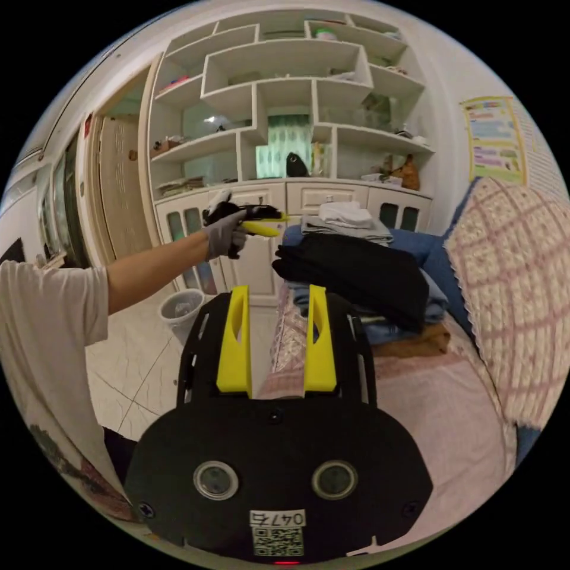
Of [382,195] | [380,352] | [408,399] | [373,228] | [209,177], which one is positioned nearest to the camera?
[408,399]

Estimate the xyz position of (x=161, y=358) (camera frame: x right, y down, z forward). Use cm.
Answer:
(-95.7, 55.4, 104.3)

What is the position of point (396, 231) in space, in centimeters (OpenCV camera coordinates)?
(60.5, -29.7, 74.4)

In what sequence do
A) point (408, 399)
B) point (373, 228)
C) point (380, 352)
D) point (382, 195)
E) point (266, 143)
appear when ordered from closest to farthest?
point (408, 399) < point (380, 352) < point (373, 228) < point (382, 195) < point (266, 143)

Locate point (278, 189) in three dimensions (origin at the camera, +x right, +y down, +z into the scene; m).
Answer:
(-0.028, -0.606, 0.935)

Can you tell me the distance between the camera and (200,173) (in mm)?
1260

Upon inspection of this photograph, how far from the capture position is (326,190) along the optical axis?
0.91m

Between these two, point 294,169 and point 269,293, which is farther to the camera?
point 269,293

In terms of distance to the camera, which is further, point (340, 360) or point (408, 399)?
point (408, 399)

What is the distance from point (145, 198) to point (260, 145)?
111.4 centimetres

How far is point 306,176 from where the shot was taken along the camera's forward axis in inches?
37.95

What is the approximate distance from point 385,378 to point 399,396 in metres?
0.06

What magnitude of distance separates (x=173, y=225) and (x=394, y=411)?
5.671 ft

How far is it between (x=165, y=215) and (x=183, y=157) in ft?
1.88

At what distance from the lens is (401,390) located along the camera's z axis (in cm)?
29.7

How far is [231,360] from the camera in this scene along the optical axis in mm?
68

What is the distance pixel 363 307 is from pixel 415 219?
1.08m

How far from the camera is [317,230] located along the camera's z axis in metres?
0.63

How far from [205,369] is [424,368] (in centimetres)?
52.7

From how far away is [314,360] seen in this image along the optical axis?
6.9 cm

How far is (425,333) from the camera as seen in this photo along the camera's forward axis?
381 mm

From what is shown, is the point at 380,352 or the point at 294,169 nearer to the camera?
the point at 380,352

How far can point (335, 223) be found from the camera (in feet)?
2.16
